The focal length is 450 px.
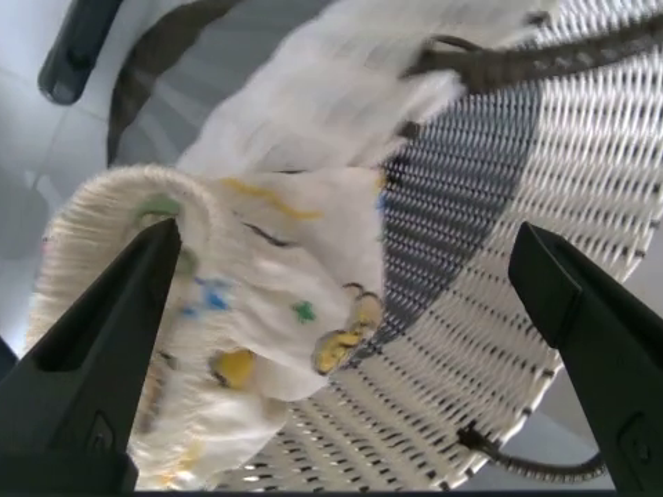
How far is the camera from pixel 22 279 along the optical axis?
0.510 m

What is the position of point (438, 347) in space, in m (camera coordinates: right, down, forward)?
(0.104, 0.097, 0.449)

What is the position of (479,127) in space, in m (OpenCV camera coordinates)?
(0.176, -0.145, 0.546)

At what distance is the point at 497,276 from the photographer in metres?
0.475

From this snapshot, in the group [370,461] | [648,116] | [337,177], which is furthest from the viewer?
[648,116]

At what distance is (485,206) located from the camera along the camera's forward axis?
53.5cm

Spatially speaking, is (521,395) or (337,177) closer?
(337,177)

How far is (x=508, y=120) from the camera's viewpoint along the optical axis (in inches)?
20.46

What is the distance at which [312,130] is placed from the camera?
18.3cm

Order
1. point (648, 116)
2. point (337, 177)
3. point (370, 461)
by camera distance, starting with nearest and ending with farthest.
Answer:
1. point (337, 177)
2. point (370, 461)
3. point (648, 116)

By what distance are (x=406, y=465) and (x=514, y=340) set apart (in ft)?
0.522

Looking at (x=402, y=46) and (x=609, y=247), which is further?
(x=609, y=247)

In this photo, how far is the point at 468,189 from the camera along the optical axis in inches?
21.83

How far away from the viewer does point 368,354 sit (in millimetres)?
460

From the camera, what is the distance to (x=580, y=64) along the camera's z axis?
0.490ft

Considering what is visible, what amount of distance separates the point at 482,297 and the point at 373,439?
19.4 centimetres

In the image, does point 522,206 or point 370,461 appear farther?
point 522,206

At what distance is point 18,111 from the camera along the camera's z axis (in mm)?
436

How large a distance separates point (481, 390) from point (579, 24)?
314 mm

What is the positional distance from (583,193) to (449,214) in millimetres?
143

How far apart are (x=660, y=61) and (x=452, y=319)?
285 millimetres

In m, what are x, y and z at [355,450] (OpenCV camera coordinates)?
(0.017, 0.149, 0.333)

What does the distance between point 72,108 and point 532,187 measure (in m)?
0.508
